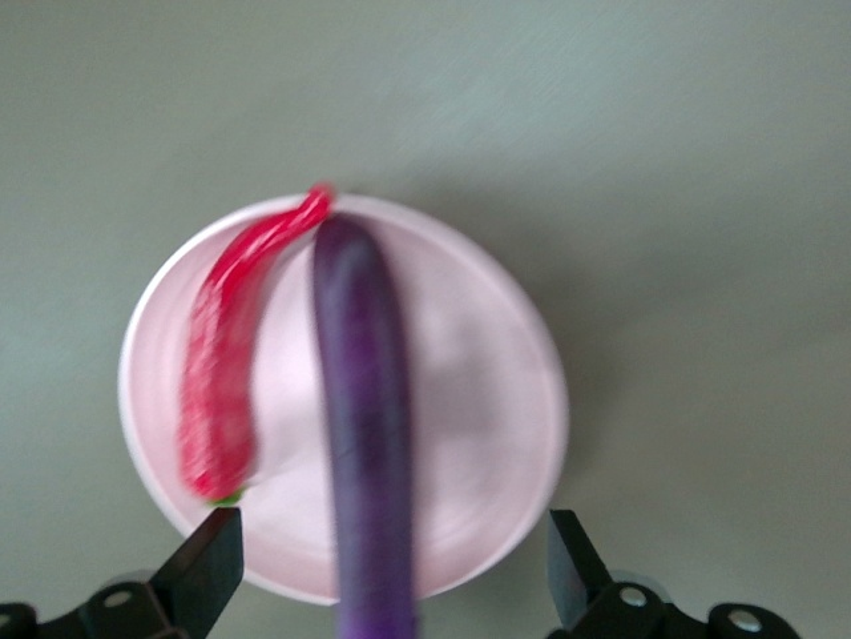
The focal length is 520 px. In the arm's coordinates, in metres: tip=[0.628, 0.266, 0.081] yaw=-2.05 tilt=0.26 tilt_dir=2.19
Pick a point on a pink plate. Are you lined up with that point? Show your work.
Pink plate: at (479, 400)
Going straight down, the gripper lands at: (429, 401)
Gap right in the picture ≈ 0.024 m
Gap up in the picture ≈ 0.002 m
Picture right, in the arm's axes = (cos(yaw), sin(yaw)) = (cos(-2.05), sin(-2.05)) = (-0.461, -0.887)
Picture up, in the arm's axes = (-sin(yaw), cos(yaw)) = (0.887, -0.461)
Move = gap right × picture right + gap up × picture up = 0.024 × (-0.461, -0.887) + 0.002 × (0.887, -0.461) = (-0.009, -0.022) m
Goal = tip + move = (0.628, 0.266) + (-0.009, -0.022) = (0.619, 0.244) m
Distance to move = √((-0.009)² + (-0.022)²) = 0.024 m
Lined up (within 0.02 m)? 0.024 ≥ 0.02, so no
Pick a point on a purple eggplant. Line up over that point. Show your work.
Purple eggplant: at (361, 400)
Going straight down, the gripper lands at: (429, 401)
Gap right in the picture ≈ -0.024 m
Gap up in the picture ≈ 0.014 m
Picture right, in the arm's axes = (cos(yaw), sin(yaw)) = (cos(-2.05), sin(-2.05)) = (-0.461, -0.887)
Picture up, in the arm's axes = (-sin(yaw), cos(yaw)) = (0.887, -0.461)
Move = gap right × picture right + gap up × picture up = -0.024 × (-0.461, -0.887) + 0.014 × (0.887, -0.461) = (0.023, 0.015) m
Goal = tip + move = (0.628, 0.266) + (0.023, 0.015) = (0.651, 0.281) m
Distance to move = √(0.023² + 0.015²) = 0.027 m
Lined up already (within 0.02 m)? 0.027 ≥ 0.02, so no
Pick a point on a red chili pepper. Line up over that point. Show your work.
Red chili pepper: at (221, 386)
Going straight down, the gripper lands at: (429, 401)
Gap right in the picture ≈ -0.091 m
Gap up in the picture ≈ 0.013 m
Picture right, in the arm's axes = (cos(yaw), sin(yaw)) = (cos(-2.05), sin(-2.05)) = (-0.461, -0.887)
Picture up, in the arm's axes = (-sin(yaw), cos(yaw)) = (0.887, -0.461)
Move = gap right × picture right + gap up × picture up = -0.091 × (-0.461, -0.887) + 0.013 × (0.887, -0.461) = (0.053, 0.075) m
Goal = tip + move = (0.628, 0.266) + (0.053, 0.075) = (0.681, 0.341) m
Distance to move = √(0.053² + 0.075²) = 0.092 m
Lined up already (within 0.02 m)? 0.092 ≥ 0.02, so no
